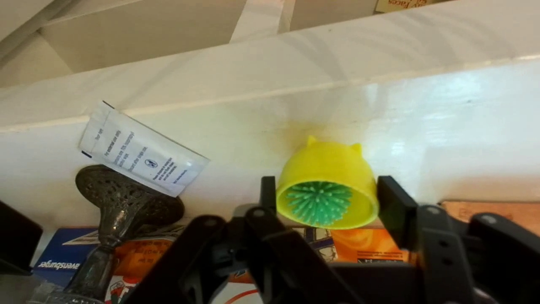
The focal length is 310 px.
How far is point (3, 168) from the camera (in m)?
0.266
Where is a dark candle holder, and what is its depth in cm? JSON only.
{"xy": [107, 236], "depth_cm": 23.8}
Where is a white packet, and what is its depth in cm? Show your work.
Pixel: (143, 147)
Endpoints: (87, 124), (191, 182)
Apparent span = √((191 - 87)² + (182 - 124)²) = 119 px
Real span ≈ 7.9 cm
Distance from the camera = focal length × real span / apparent span = 310 × 7.9 / 119 = 20.6 cm
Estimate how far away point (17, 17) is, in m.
0.554
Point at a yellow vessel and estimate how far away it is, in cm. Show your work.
Pixel: (328, 162)
Endpoints: (280, 176), (376, 191)
Apparent span = √((376 - 280)² + (191 - 176)²) = 97 px
Real span ≈ 4.7 cm
Distance from the camera = focal length × real span / apparent span = 310 × 4.7 / 97 = 15.0 cm
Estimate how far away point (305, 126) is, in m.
0.176
